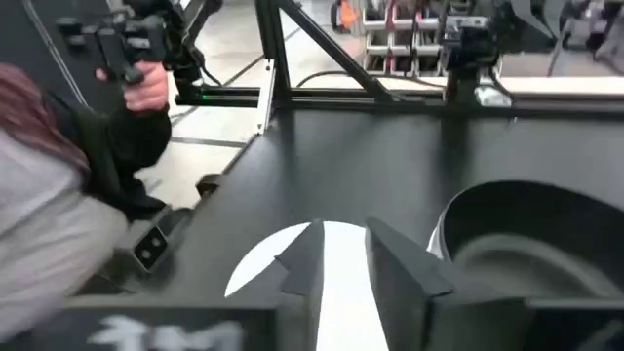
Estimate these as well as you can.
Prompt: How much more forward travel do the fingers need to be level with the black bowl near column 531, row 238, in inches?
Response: 5.5

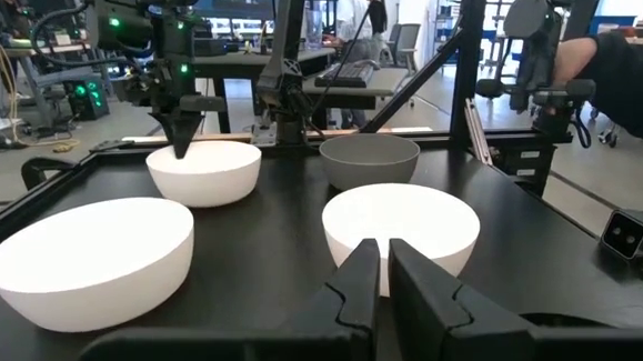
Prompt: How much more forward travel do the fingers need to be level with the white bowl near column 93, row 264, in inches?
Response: 8.8

